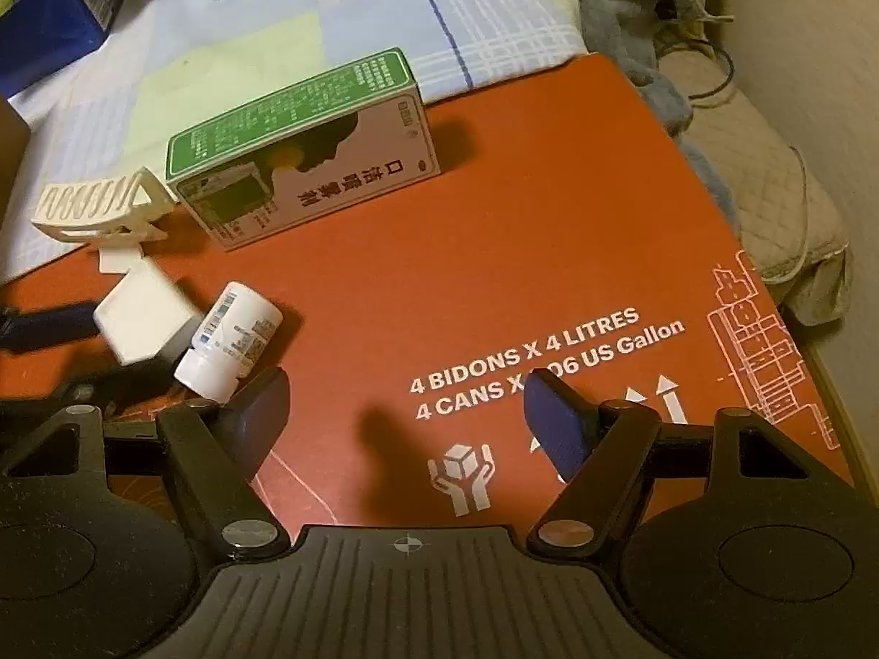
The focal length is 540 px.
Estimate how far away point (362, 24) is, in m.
0.332
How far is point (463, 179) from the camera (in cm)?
25.0
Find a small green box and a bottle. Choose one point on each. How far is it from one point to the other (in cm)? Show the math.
Small green box: at (338, 139), depth ≈ 22.1 cm
Bottle: at (242, 321), depth ≈ 20.4 cm
Difference in the image plane ≈ 8.3 cm
Depth difference = 22.1 − 20.4 = 1.7 cm
Total distance = √(difference in the image plane² + depth difference²) = √(8.3² + 1.7²) = 8.5 cm
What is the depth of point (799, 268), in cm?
50.6
